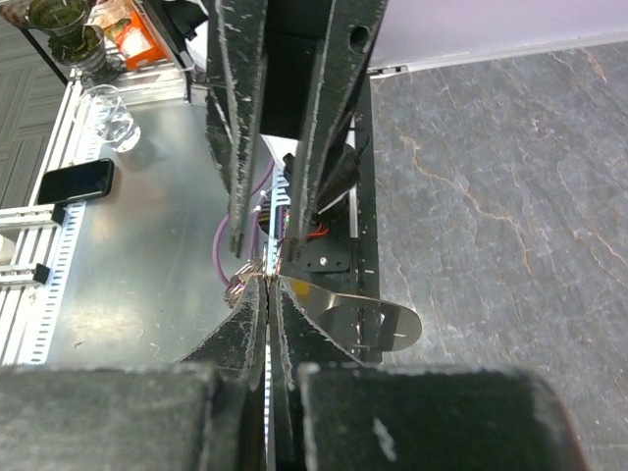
[request] I need the actual distance from point (65, 266) to point (467, 276), not the on-screen one.
[reply] 61.1 centimeters
[request] Estimate the camera's range to point (65, 266).
[reply] 65.9 centimeters
[request] Depth of point (223, 179) from the viewer?
[reply] 17.5 centimeters
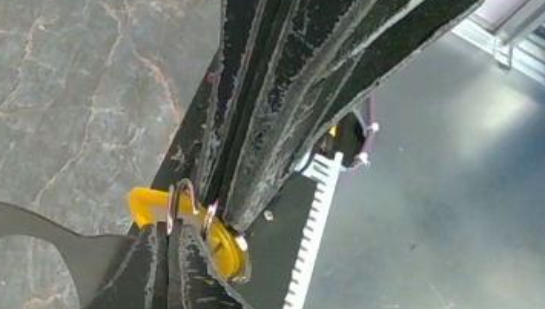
[request] I need the actual distance from point (220, 292) to point (304, 300), not the on-screen one.
[reply] 46.4 centimeters
[request] Estimate the camera's range to point (304, 300).
[reply] 55.4 centimeters
[request] Depth of point (57, 2) from the viewer?
[reply] 59.7 centimeters
